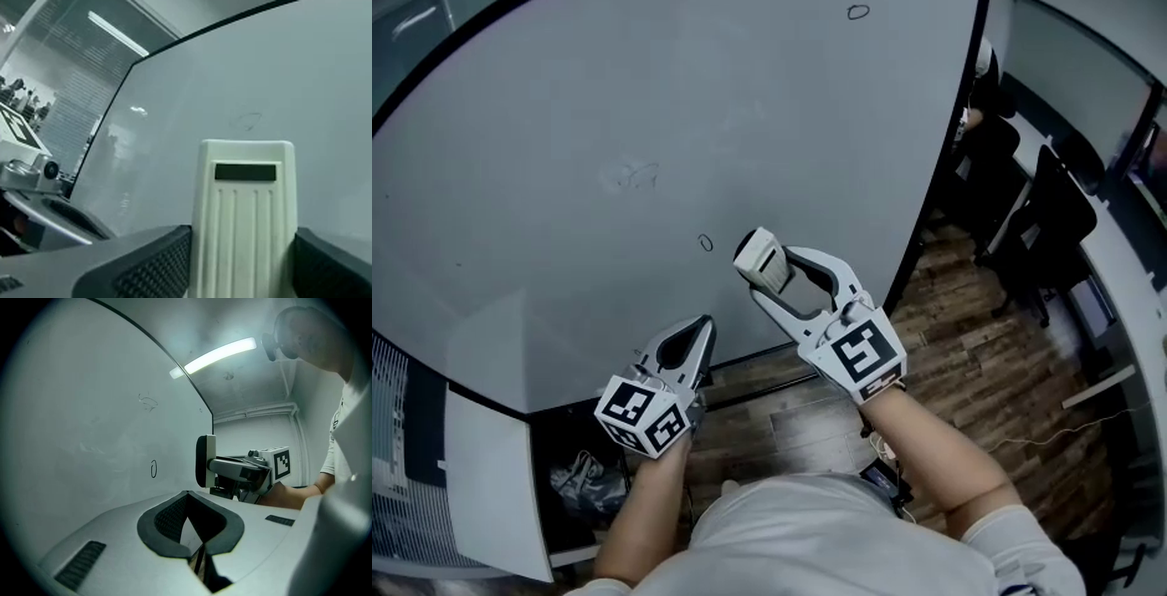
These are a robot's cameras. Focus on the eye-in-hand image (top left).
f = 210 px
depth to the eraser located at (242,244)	0.094 m
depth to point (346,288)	0.045 m
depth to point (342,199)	0.146 m
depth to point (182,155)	0.352 m
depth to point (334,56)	0.195 m
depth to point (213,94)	0.354 m
